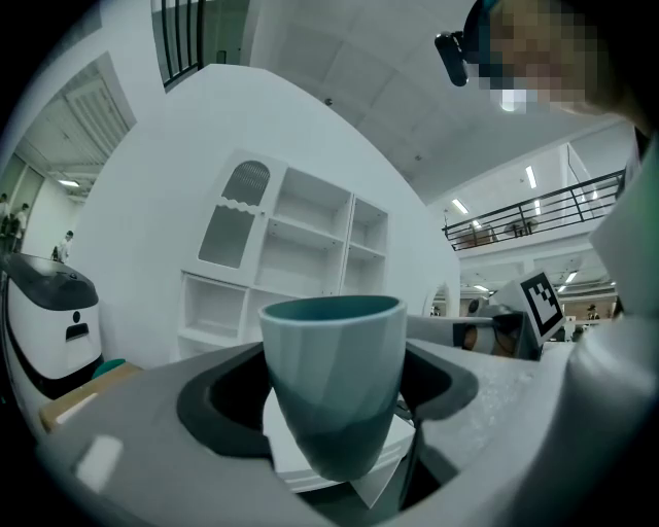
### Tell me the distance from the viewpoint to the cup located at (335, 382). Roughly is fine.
About 6cm.

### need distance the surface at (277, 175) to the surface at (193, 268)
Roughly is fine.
Somewhere around 56cm.

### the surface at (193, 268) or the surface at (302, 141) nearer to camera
I'd say the surface at (193, 268).

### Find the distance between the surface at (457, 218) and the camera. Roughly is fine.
The surface at (457, 218) sits about 503cm away.

